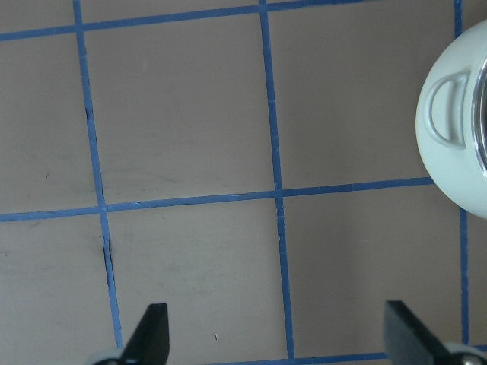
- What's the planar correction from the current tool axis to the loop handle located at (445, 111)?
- Right by 186mm, up by 109mm.
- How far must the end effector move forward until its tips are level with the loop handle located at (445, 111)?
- 199mm.
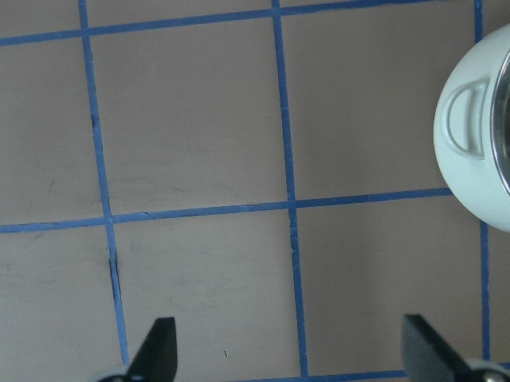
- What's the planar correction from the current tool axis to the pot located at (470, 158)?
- Right by 186mm, up by 69mm.
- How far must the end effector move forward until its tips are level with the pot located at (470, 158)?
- 190mm.
